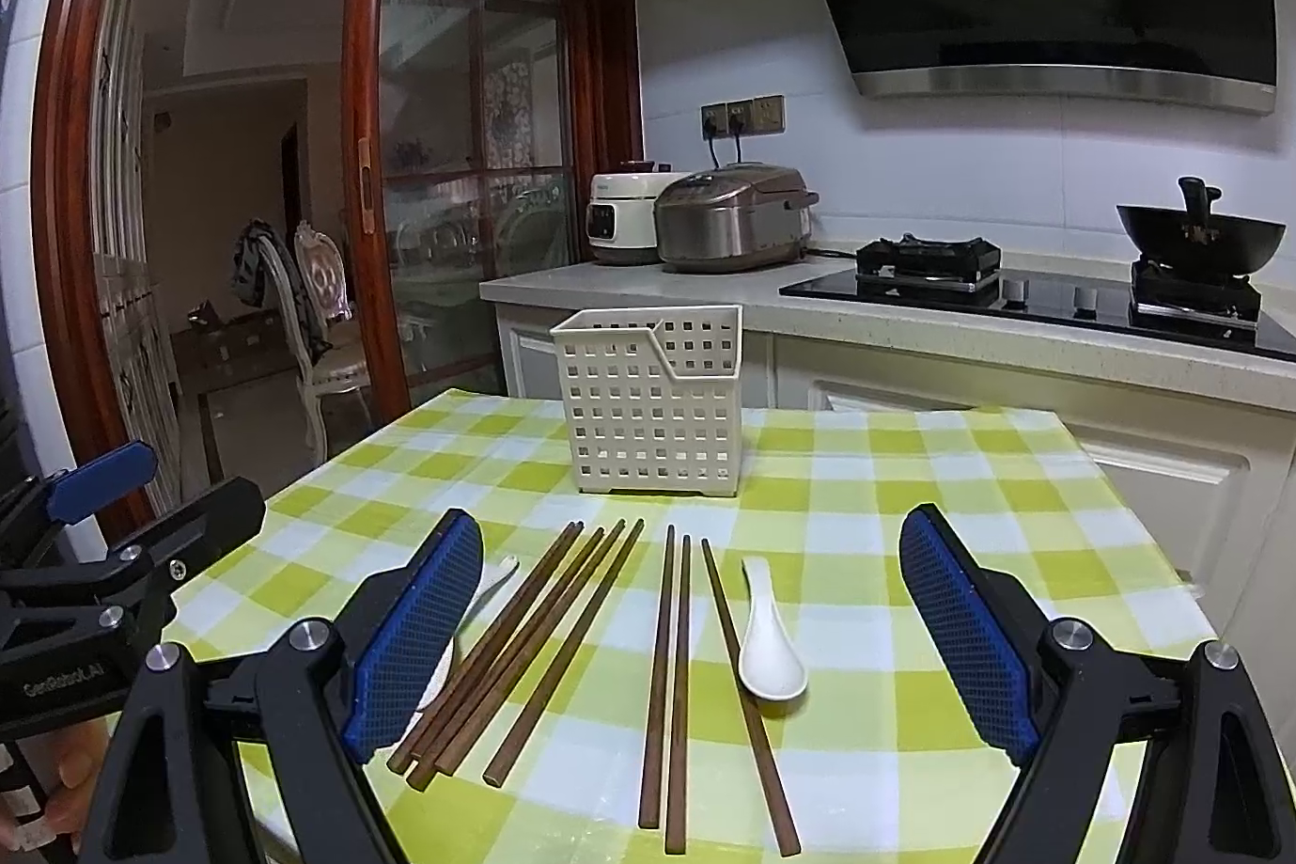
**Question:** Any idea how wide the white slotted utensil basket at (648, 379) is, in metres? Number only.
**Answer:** 0.145

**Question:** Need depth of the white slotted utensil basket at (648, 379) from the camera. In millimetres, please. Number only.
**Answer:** 456

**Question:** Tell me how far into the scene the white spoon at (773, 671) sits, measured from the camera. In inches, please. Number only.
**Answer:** 10.6

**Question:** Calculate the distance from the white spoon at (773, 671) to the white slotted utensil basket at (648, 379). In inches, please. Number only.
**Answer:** 9.8

